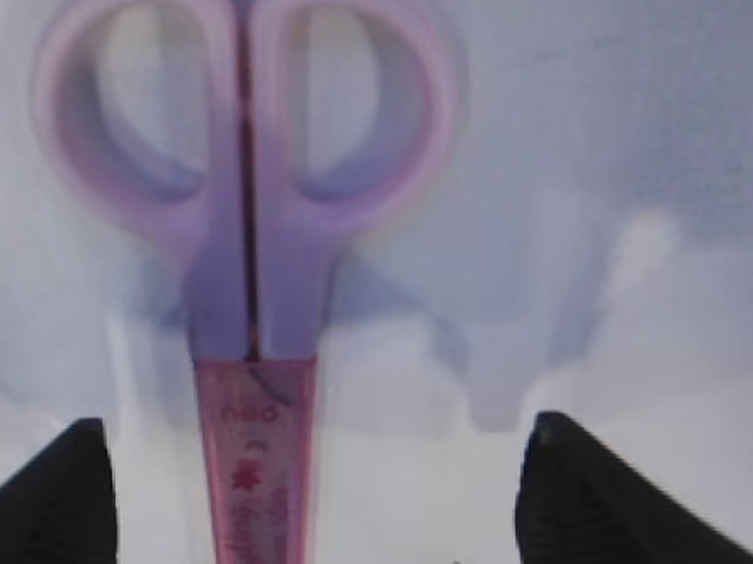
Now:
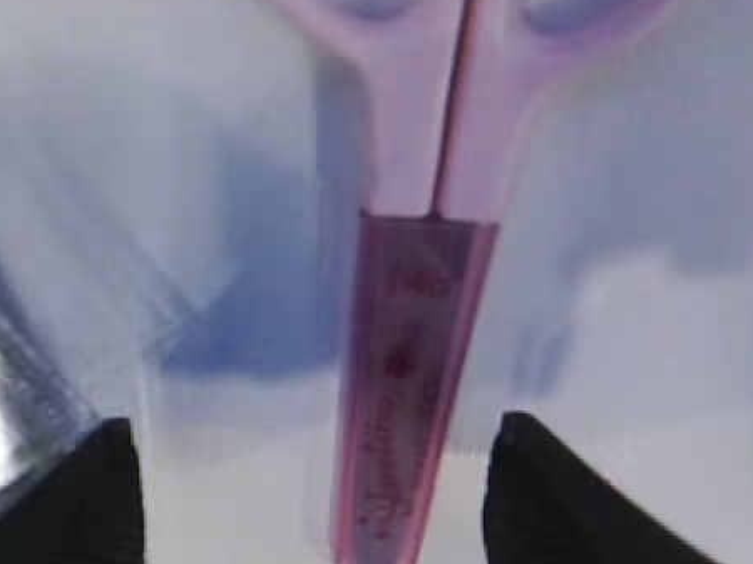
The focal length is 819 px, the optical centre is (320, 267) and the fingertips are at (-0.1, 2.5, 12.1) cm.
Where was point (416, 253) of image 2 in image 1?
[243, 389]
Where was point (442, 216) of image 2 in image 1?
[261, 357]
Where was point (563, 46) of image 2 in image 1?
[343, 211]
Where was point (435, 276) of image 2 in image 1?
[264, 406]
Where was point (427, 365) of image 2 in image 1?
[272, 477]
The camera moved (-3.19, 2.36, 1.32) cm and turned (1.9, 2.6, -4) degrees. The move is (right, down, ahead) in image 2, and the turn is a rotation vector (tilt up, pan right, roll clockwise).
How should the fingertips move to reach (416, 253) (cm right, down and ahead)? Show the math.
In image 1: (243, 389)
Lens distortion: small
With the camera's turn undone = (243, 389) rotated by (-1.9, -2.6, 4) degrees = (195, 411)
Disparity in x = 195 - 416 = -221 px
Pixels from centre = 195 - 320 = -125 px
Depth = (focal length · move right - pixels from centre · move ahead) / disparity = (819 · (-3.19) - (-125) · 1.32) / (-221) = (-2612.61 - (-165)) / (-221) = -2447.61 / (-221) = 11.1 cm
Right of the camera = (x - centre x) · depth / focal length = (416 - 320) · 11.1 / 819 = 1.3 cm
Down from the camera = (y - centre y) · depth / focal length = (253 - 267) · 11.1 / 819 = -0.2 cm
From the fingertips = (right, down, depth) - fingertips = (1.3, -0.2, 11.1) - (-0.1, 2.5, 12.1) = (1.4, -2.7, -1.0) cm
Between the fingers? no
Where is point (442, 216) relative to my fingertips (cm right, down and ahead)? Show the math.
In image 1: (261, 357)
Lens distortion: small
With the camera's turn undone = (261, 357) rotated by (-1.9, -2.6, 4) degrees = (216, 379)
Disparity in x = 216 - 442 = -226 px
Pixels from centre = 216 - 320 = -104 px
Depth = (focal length · move right - pixels from centre · move ahead) / disparity = (819 · (-3.19) - (-104) · 1.32) / (-226) = (-2612.61 - (-137.28)) / (-226) = -2475.33 / (-226) = 11.0 cm
Right of the camera = (x - centre x) · depth / focal length = (442 - 320) · 11.0 / 819 = 1.6 cm
Down from the camera = (y - centre y) · depth / focal length = (216 - 267) · 11.0 / 819 = -0.7 cm
From the fingertips = (right, down, depth) - fingertips = (1.6, -0.7, 11.0) - (-0.1, 2.5, 12.1) = (1.7, -3.2, -1.1) cm
Between the fingers? no
